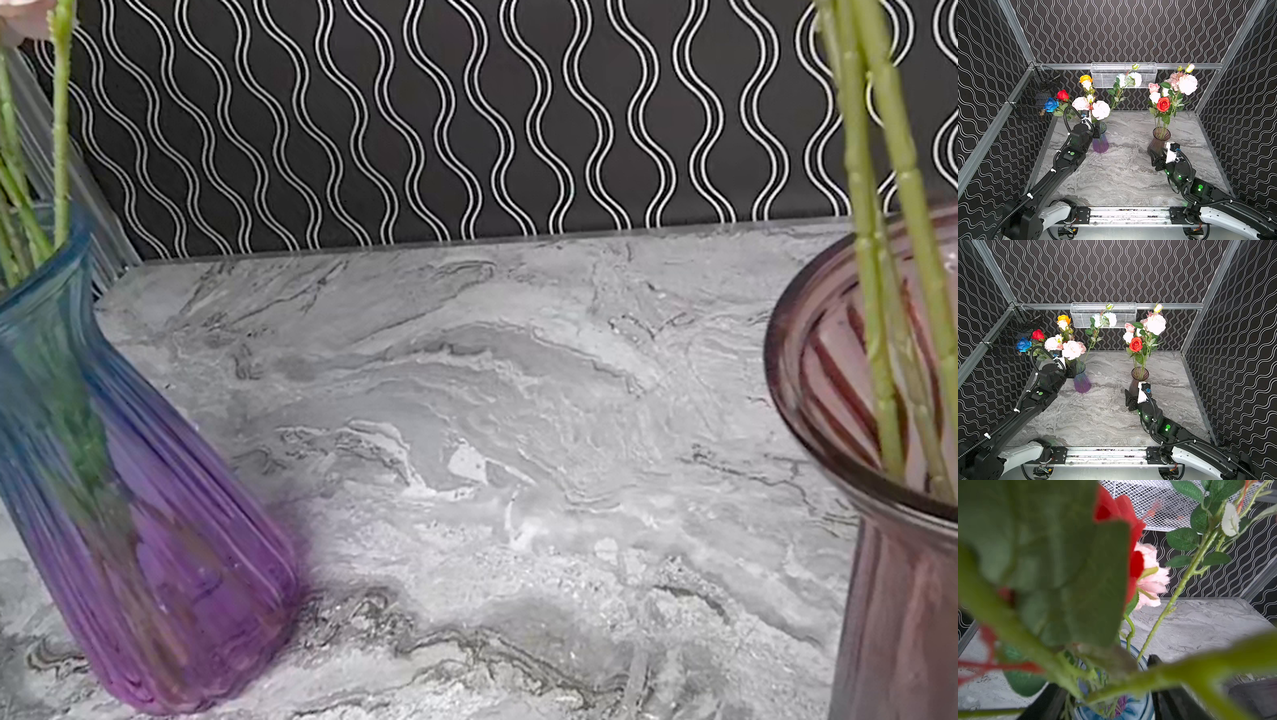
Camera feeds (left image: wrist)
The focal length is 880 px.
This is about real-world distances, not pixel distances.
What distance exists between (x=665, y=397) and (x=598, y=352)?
0.06 metres

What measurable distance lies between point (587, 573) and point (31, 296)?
0.875 feet

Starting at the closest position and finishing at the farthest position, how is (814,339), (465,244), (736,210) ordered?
(814,339)
(736,210)
(465,244)

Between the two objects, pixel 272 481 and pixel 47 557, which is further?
pixel 272 481

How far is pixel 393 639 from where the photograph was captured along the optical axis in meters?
0.44

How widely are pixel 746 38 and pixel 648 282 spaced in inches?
6.56

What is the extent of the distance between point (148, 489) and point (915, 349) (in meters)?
0.32

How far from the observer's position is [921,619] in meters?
0.19

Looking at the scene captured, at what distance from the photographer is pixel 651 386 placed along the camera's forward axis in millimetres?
514

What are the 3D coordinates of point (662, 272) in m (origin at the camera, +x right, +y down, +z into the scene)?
(0.128, -0.057, 0.598)

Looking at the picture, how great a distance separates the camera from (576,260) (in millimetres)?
642

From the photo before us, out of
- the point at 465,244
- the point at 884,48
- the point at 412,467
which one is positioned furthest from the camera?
the point at 465,244

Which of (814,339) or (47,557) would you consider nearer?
(814,339)

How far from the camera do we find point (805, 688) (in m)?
0.35

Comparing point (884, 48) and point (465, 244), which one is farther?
point (465, 244)

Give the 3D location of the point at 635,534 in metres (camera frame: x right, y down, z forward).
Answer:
(0.079, 0.080, 0.437)

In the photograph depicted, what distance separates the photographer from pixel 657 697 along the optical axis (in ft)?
1.22

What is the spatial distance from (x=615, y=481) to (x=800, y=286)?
285 millimetres

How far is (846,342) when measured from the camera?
197 millimetres

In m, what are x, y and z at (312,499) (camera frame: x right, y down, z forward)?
(-0.097, 0.077, 0.534)

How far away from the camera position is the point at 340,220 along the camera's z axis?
0.80 metres

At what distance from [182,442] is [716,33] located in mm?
418

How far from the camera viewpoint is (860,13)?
0.475 ft
